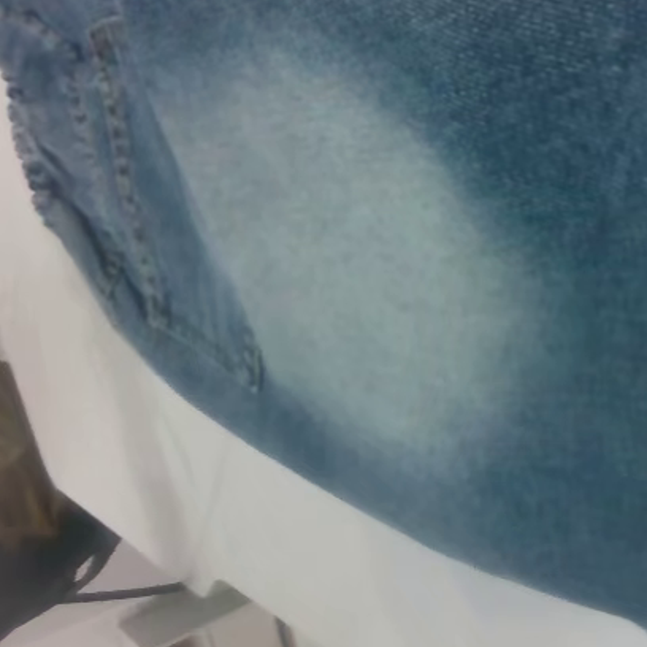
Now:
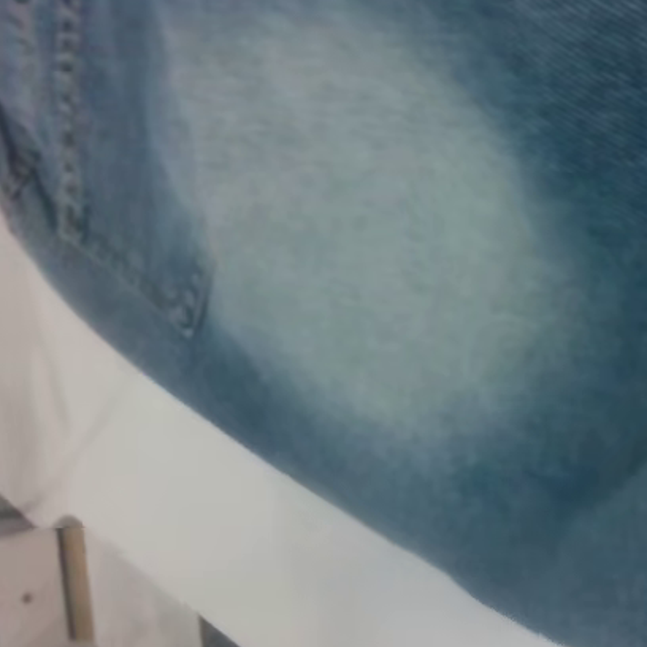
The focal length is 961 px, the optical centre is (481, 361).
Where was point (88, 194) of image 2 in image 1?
[164, 281]
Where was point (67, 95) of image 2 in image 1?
[129, 196]
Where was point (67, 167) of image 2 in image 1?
[143, 260]
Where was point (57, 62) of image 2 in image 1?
[116, 168]
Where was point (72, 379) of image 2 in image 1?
[193, 453]
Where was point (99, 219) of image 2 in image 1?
[175, 302]
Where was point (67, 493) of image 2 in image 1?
[209, 558]
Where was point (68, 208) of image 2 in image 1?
[153, 297]
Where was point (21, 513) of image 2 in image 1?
[184, 585]
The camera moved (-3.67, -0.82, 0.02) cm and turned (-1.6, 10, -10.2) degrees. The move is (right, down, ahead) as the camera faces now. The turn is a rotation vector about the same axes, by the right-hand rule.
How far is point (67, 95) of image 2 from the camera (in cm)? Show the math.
Same point in image 1: (129, 196)
Lens distortion: small
With the camera's turn undone = (129, 196) rotated by (1.6, -10, 10.2) degrees = (-37, 73)
Parallax in x = -37 - 67 = -104 px
Pixels from centre = -37 - 481 = -518 px
Depth = (focal length * move right - pixels from centre * move ahead) / parallax = (961 * (-3.67) - (-518) * 0.02) / (-104) = (-3526.87 - (-10.36)) / (-104) = -3516.51 / (-104) = 33.8 cm
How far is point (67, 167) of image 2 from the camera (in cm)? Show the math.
Same point in image 1: (143, 260)
Lens distortion: small
With the camera's turn undone = (143, 260) rotated by (1.6, -10, 10.2) degrees = (-32, 145)
Parallax in x = -32 - 67 = -99 px
Pixels from centre = -32 - 481 = -513 px
Depth = (focal length * move right - pixels from centre * move ahead) / parallax = (961 * (-3.67) - (-513) * 0.02) / (-99) = (-3526.87 - (-10.26)) / (-99) = -3516.61 / (-99) = 35.5 cm
